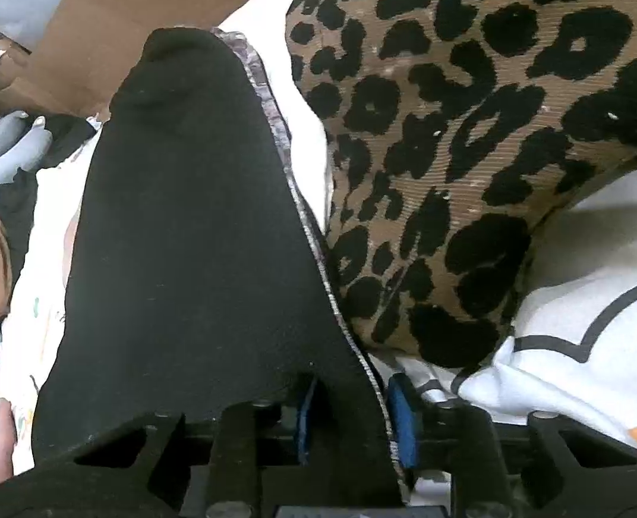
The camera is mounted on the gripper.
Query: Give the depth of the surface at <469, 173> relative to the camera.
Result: 109 mm.
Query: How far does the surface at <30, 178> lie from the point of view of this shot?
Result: 741 mm.
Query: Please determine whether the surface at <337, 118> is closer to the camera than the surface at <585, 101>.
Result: No.
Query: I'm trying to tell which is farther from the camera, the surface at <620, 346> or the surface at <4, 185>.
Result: The surface at <4, 185>.
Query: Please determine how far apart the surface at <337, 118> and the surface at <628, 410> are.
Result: 146 mm.
